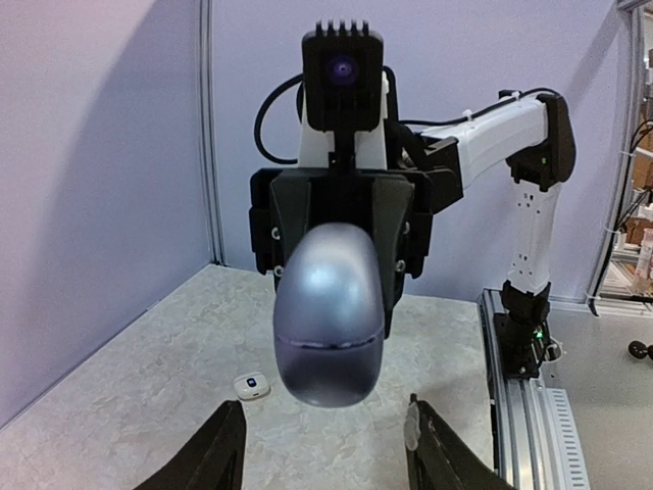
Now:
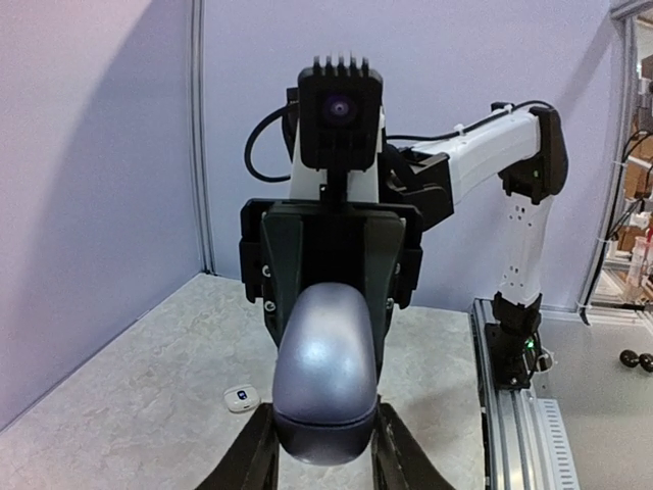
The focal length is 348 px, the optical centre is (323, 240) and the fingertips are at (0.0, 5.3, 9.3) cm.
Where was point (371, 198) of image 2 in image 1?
[380, 165]
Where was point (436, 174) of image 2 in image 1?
[445, 156]
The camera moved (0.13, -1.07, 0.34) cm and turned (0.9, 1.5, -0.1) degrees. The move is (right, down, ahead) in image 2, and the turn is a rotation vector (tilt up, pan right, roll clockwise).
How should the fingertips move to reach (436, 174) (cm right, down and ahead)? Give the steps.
Same point in image 1: (445, 156)
Lens distortion: too large to triangulate
Estimated depth ≈ 28.3 cm
Right of the camera ≈ 9.6 cm
Down from the camera ≈ -5.6 cm
Offset = (right, down, depth) - fingertips = (9.6, -5.6, 28.3) - (0.0, 5.3, 9.3) = (9.6, -10.9, 19.0) cm
Between the fingers? no
